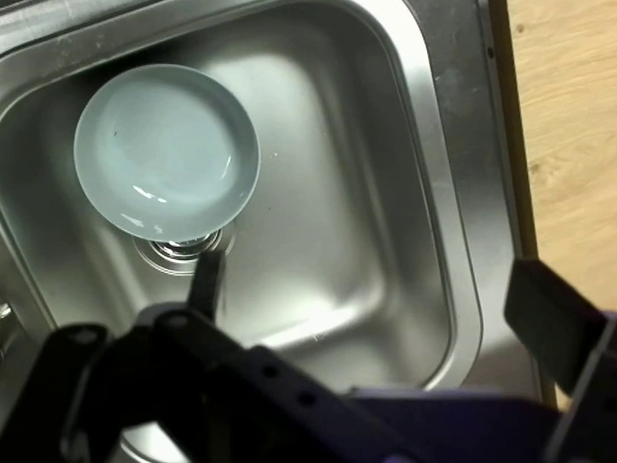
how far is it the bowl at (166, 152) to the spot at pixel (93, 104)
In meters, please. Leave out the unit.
0.089

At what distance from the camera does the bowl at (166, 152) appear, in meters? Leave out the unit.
0.546

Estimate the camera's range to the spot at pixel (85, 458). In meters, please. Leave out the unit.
0.080

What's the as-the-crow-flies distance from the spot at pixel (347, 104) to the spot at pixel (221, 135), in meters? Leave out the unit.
0.140

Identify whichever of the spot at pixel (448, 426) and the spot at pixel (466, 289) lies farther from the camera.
spot at pixel (466, 289)

